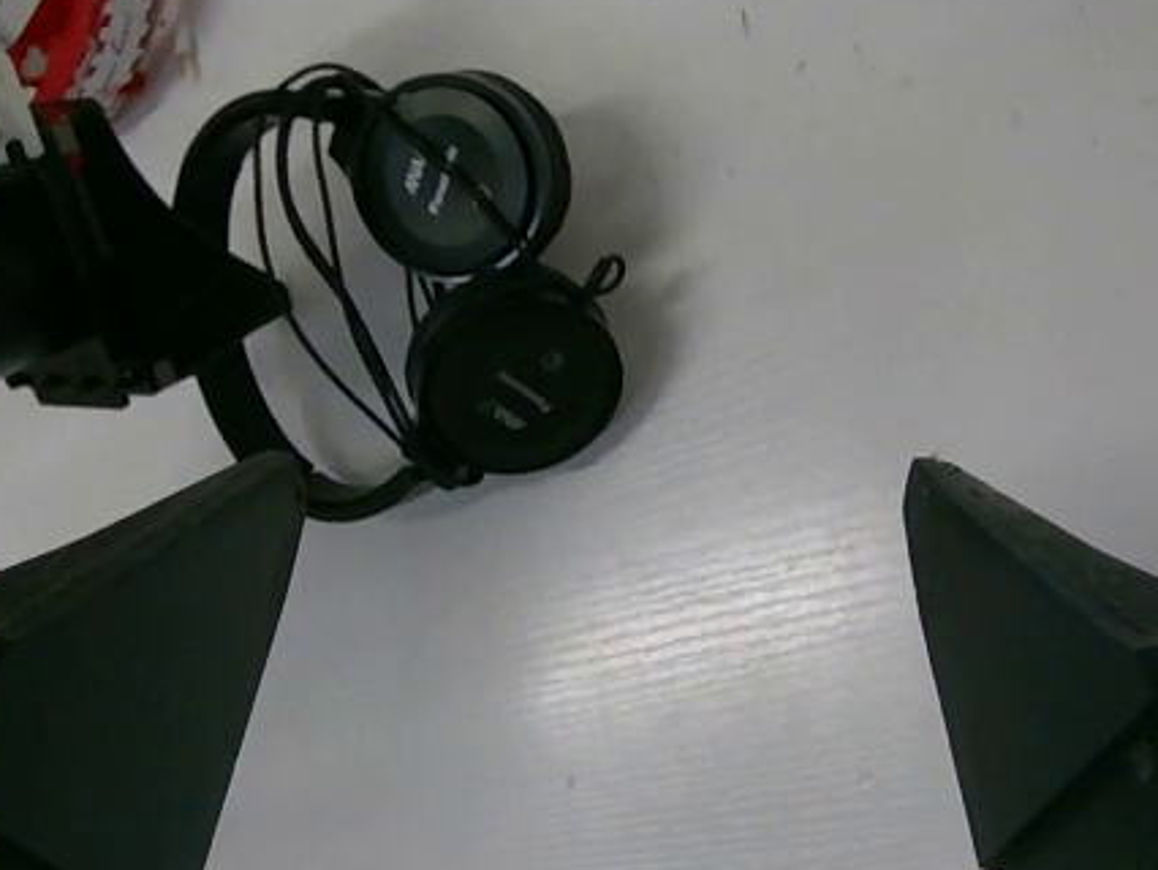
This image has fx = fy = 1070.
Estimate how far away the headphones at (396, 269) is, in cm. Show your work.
Real size: about 14.5 cm
Edges: (341, 65), (456, 487)
Size in pixels = sqrt((456 - 341)^2 + (487 - 65)^2) = 437 px
Depth = focal length * real size / size in pixels = 1070 * 14.5 / 437 = 35.5 cm
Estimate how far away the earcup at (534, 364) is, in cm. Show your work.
Real size: about 6.6 cm
Edges: (417, 404), (613, 339)
Size in pixels = sqrt((613 - 417)^2 + (404 - 339)^2) = 206 px
Depth = focal length * real size / size in pixels = 1070 * 6.6 / 206 = 34.3 cm
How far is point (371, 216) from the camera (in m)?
0.346
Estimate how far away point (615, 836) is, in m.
0.344
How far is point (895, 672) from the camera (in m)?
0.317
